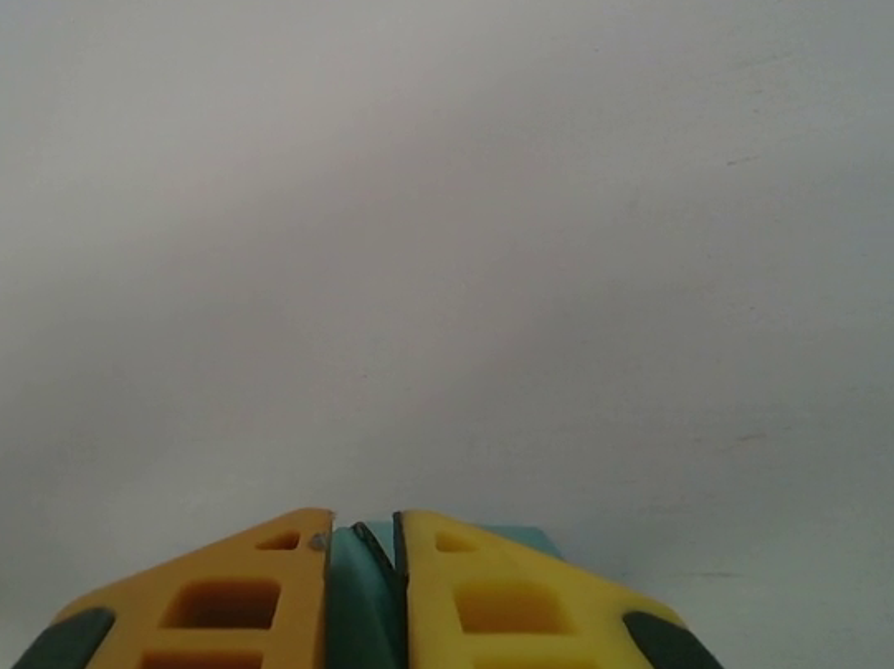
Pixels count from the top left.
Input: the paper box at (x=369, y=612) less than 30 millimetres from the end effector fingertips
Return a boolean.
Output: True
